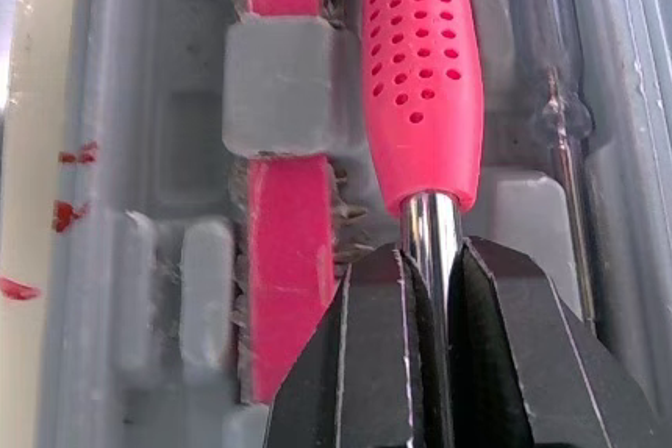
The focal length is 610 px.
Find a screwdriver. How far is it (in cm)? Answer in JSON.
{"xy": [422, 80], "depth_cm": 10.7}
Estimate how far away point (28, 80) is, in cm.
14.4
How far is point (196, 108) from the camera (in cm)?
13.0
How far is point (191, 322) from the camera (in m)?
0.116
